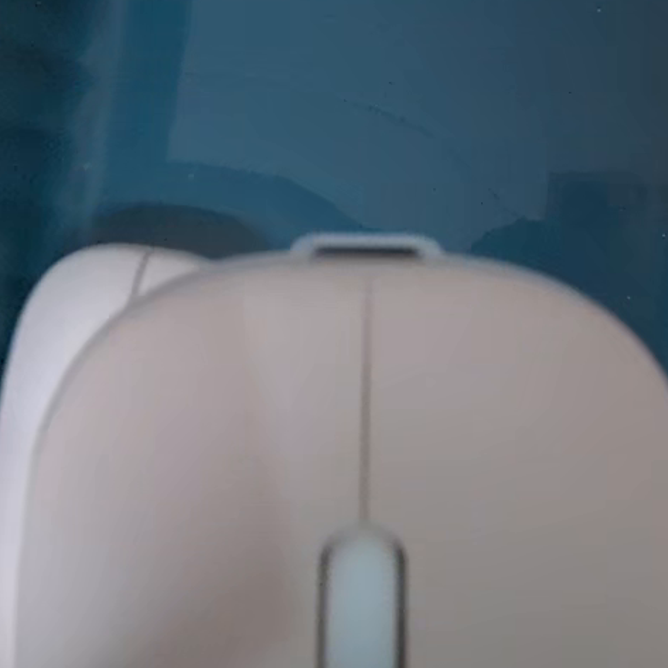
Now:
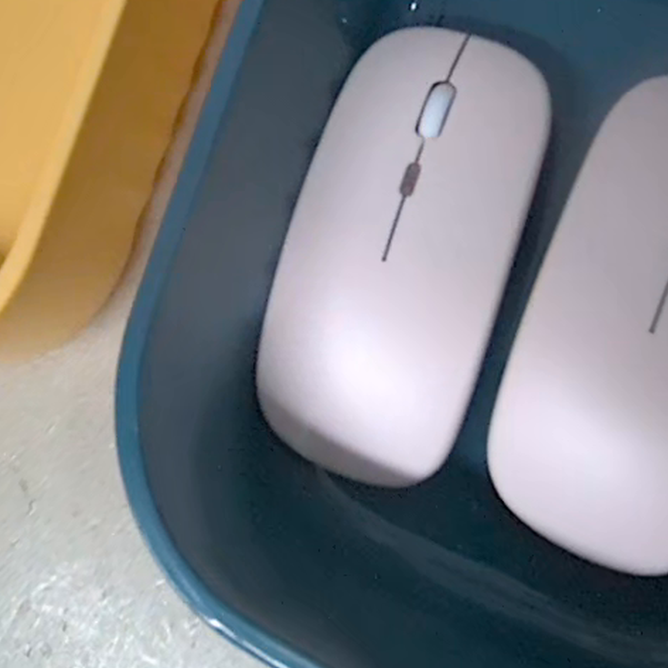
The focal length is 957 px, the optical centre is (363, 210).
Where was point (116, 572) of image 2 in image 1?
out of view
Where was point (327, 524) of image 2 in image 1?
out of view
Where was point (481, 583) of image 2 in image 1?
out of view
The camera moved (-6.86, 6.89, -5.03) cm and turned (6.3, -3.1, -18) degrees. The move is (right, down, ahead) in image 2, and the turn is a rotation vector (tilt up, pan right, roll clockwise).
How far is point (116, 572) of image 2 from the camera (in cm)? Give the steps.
Same point in image 1: out of view, so can't triangulate
Estimated depth: about 26.8 cm
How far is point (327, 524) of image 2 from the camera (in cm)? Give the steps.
Same point in image 1: out of view, so can't triangulate
Estimated depth: about 24.1 cm
